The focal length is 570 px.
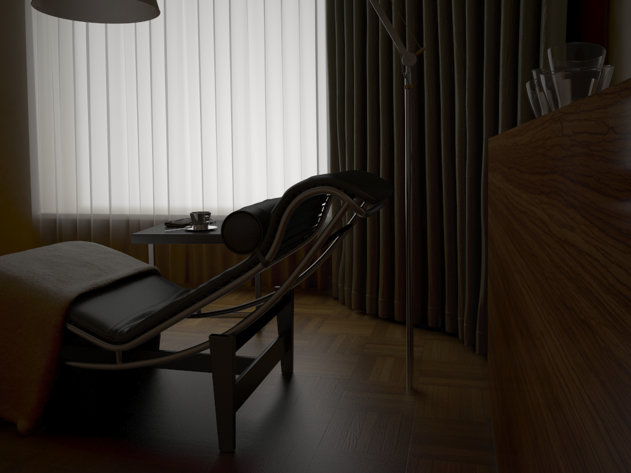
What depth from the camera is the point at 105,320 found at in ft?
6.05

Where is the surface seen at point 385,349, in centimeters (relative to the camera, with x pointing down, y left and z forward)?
(49, -31, 256)

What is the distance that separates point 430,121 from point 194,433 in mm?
1660

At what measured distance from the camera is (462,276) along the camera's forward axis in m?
2.56

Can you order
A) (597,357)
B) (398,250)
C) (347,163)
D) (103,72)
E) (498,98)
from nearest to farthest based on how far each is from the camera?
(597,357) < (498,98) < (398,250) < (347,163) < (103,72)

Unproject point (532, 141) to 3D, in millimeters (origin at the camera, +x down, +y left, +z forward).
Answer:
(-125, -285, 743)

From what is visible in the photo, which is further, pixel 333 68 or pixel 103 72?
pixel 103 72

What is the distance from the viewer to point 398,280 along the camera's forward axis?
2874mm

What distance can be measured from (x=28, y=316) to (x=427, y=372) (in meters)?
1.44

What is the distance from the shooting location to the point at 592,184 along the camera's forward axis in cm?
42

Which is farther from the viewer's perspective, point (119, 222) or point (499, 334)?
point (119, 222)

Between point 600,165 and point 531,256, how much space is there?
0.39 metres

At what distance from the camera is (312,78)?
11.1ft

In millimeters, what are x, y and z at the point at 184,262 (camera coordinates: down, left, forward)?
(164, 846, 3708)

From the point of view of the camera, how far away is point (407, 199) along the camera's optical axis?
203cm

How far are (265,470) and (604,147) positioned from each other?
1.46 metres

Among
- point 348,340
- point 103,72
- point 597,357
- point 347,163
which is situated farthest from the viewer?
point 103,72

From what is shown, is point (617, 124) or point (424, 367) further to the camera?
point (424, 367)

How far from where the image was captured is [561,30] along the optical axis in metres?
2.02

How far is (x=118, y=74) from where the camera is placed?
3.64 metres

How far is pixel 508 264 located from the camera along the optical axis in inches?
43.4

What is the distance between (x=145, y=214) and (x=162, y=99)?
2.48 feet

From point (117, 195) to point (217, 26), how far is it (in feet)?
4.19
